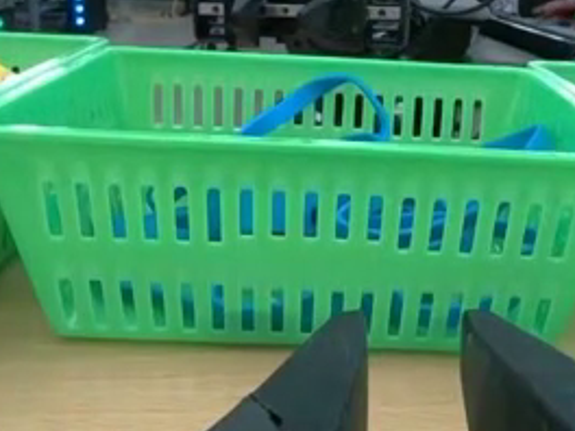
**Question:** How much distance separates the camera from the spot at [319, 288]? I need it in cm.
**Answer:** 17

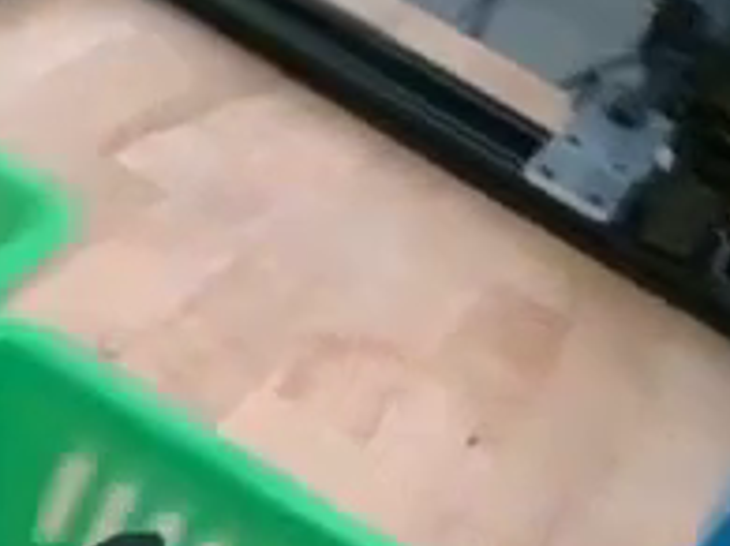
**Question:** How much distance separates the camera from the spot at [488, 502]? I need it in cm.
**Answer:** 47

